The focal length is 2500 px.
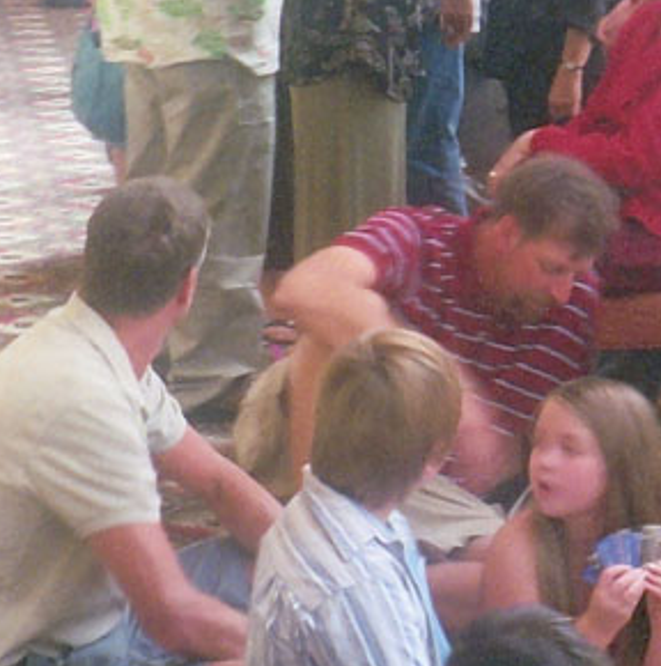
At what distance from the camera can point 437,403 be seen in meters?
3.05

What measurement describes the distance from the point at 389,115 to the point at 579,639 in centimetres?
302

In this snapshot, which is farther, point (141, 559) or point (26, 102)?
point (26, 102)

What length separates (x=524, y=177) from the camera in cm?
401

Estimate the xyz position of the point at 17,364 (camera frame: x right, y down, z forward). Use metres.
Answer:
(-0.45, 0.04, 3.57)

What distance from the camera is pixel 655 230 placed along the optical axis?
485cm

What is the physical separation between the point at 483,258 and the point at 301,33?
1457 mm

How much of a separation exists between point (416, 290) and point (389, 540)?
1189 mm

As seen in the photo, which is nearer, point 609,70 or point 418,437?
point 418,437

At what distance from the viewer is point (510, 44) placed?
5.80m

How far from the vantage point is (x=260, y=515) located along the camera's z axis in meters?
3.86

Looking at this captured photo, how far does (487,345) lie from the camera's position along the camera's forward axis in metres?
4.18

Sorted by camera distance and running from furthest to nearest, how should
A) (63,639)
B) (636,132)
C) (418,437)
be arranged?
(636,132) > (63,639) > (418,437)

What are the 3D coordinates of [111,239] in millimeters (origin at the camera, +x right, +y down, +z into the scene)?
(-313, -133, 3560)

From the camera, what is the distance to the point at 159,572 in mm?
3489

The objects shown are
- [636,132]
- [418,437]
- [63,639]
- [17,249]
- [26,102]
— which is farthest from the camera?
[26,102]

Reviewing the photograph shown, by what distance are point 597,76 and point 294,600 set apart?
10.2 ft

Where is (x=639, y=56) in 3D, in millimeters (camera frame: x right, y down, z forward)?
(612, -548, 4974)

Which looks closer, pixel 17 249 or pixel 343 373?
pixel 343 373

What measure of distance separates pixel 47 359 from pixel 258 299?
208 centimetres

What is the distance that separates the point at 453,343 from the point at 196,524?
2.98 ft

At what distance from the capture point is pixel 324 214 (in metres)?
5.56

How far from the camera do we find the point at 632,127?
16.1ft
